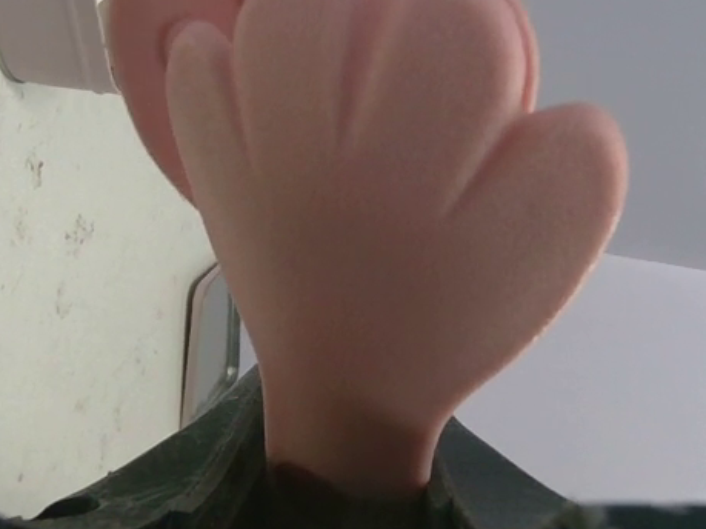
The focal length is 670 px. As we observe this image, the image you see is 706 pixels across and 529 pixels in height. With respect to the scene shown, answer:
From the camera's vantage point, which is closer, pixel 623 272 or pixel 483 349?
pixel 483 349

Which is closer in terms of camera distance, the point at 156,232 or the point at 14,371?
the point at 14,371

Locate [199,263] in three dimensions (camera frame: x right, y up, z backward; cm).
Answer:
(-16.5, 0.0, -71.9)

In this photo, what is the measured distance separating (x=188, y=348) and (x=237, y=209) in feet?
2.18

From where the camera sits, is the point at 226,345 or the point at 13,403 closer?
the point at 13,403

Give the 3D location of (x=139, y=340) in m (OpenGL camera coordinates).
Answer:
(-0.186, -0.067, -0.578)

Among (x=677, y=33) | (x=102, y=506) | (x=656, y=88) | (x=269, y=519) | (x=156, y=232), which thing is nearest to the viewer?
(x=102, y=506)

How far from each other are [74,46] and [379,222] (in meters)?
0.30

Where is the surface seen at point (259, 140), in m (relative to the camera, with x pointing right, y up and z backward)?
(-0.010, 0.014, -0.075)

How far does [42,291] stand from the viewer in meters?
0.41

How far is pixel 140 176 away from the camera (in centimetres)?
53.3

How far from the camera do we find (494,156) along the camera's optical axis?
7.4 cm

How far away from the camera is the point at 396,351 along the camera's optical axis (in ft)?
0.27

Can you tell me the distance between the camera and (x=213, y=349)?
81.1cm

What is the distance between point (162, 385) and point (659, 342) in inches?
28.88

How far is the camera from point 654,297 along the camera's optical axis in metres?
1.02

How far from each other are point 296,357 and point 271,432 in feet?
0.05

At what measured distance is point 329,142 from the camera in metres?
0.07

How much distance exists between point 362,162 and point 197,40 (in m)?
0.02

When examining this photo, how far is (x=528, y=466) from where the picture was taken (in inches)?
35.71

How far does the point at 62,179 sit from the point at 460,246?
0.39 metres

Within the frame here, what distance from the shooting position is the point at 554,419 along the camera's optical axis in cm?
93.7

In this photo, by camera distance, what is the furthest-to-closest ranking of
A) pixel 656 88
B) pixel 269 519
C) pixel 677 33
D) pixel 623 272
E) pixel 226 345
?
1. pixel 623 272
2. pixel 226 345
3. pixel 656 88
4. pixel 677 33
5. pixel 269 519
